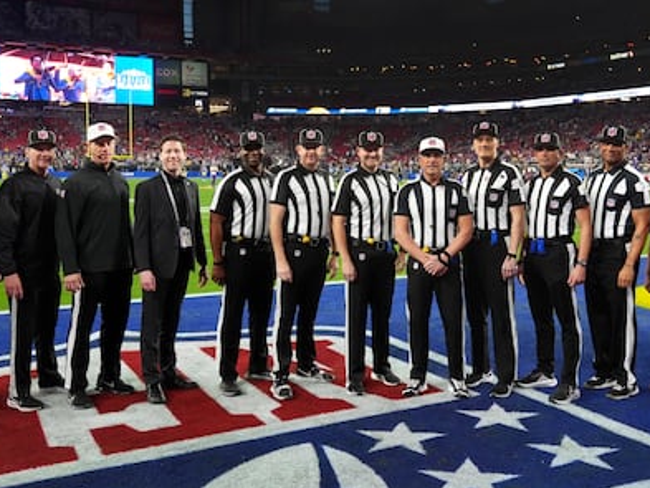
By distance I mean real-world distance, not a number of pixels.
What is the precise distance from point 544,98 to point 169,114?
103 feet

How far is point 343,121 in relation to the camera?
65.9 meters

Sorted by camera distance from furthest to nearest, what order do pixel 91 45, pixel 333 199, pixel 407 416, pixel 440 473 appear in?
pixel 91 45 → pixel 333 199 → pixel 407 416 → pixel 440 473

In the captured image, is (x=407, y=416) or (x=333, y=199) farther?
(x=333, y=199)

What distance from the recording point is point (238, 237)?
548cm

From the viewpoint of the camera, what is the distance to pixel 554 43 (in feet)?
172

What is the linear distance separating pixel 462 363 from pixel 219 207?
223cm

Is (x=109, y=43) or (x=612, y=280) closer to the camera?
(x=612, y=280)

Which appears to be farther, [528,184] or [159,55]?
[159,55]

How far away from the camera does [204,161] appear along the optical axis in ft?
170

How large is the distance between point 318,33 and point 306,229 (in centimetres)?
5656

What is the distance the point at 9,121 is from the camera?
5322 cm

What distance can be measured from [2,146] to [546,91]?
4130 cm

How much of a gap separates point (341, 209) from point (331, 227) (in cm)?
24

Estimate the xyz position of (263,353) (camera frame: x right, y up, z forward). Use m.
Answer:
(-0.48, -0.88, 5.73)

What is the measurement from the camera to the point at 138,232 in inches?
208

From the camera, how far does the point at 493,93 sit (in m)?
59.1

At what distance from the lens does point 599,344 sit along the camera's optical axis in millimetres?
5362

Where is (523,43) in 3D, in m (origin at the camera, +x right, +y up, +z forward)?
(15.99, 16.15, 54.14)

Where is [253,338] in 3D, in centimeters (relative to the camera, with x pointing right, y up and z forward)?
(-57, -76, 573)

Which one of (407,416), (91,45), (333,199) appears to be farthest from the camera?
(91,45)

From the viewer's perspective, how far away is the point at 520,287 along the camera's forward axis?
9867 mm

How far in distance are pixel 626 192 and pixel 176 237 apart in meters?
3.38
